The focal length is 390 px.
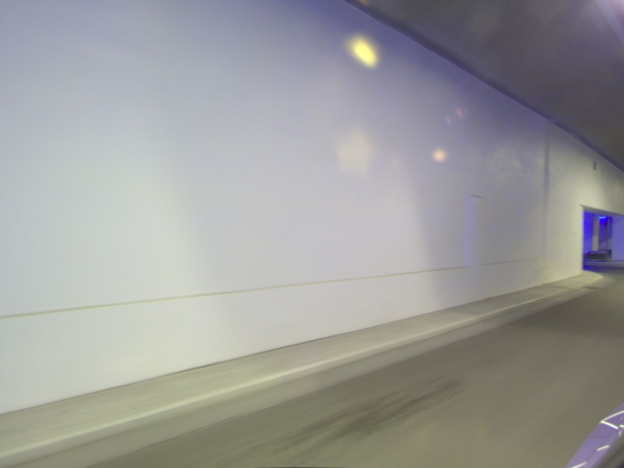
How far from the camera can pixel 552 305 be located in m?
7.95

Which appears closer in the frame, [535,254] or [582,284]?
[535,254]

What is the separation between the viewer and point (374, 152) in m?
5.64

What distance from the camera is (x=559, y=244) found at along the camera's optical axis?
448 inches

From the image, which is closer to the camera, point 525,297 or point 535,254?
point 525,297

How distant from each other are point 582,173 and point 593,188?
1676 mm

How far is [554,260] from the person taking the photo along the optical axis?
11.1m

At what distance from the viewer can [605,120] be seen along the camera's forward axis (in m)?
10.8

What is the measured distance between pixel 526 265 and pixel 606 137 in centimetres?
650

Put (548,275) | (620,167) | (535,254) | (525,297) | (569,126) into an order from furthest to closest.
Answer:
(620,167), (569,126), (548,275), (535,254), (525,297)

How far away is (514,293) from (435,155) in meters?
4.15

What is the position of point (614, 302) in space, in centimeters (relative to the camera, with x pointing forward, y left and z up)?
(845, -660, -140)

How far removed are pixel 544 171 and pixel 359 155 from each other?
7.36 metres

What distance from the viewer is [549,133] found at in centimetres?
1047

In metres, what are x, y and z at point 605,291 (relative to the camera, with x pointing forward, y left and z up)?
(9.85, -7.46, -1.39)

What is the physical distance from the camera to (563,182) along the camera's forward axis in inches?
452

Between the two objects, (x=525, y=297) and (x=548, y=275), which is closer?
(x=525, y=297)

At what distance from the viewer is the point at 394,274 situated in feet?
19.8

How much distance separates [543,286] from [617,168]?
10.9 meters

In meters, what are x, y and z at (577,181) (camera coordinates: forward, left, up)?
(12.37, -8.51, 1.61)

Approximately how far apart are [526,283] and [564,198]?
145 inches

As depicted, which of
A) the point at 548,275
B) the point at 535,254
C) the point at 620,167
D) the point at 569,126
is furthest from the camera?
the point at 620,167

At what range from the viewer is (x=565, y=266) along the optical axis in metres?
11.8
